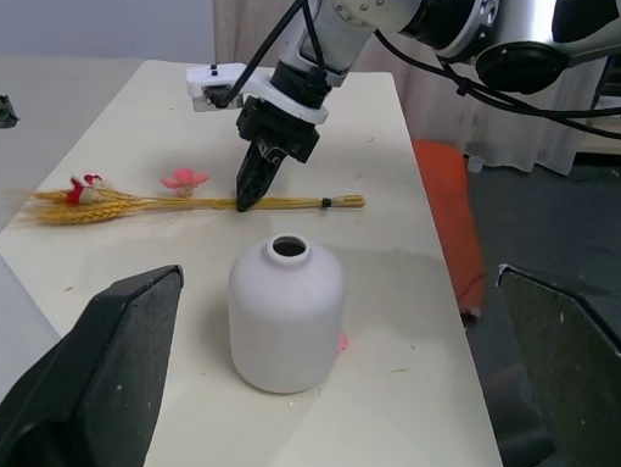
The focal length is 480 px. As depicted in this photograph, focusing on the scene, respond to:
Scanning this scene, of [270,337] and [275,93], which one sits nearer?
[270,337]

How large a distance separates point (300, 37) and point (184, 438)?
0.296 metres

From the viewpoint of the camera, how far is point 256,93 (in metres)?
0.384

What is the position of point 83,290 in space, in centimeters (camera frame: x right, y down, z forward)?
(-17.1, 4.3, 35.3)

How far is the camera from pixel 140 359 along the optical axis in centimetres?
7.6

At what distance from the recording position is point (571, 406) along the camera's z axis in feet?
0.257

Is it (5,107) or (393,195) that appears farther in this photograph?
(393,195)

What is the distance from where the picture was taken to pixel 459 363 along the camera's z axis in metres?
0.317

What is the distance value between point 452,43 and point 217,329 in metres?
0.268

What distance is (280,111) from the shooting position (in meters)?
0.390

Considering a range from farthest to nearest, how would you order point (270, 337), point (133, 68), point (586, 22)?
1. point (133, 68)
2. point (586, 22)
3. point (270, 337)

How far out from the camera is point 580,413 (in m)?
0.076

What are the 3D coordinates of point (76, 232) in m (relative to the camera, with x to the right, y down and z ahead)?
(-0.201, -0.001, 0.405)

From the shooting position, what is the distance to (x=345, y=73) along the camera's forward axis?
0.395 metres

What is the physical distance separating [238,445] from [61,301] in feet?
0.576

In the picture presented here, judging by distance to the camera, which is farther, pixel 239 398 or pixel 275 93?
pixel 275 93

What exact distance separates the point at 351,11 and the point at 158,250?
23.6cm

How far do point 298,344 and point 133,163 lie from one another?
0.319 meters

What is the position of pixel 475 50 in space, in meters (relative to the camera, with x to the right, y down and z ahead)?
(0.121, -0.134, 0.359)

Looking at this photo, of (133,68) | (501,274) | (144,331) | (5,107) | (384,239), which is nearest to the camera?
(144,331)

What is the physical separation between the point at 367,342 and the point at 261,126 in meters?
0.192

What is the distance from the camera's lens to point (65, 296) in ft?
1.137

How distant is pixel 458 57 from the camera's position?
37.0 centimetres
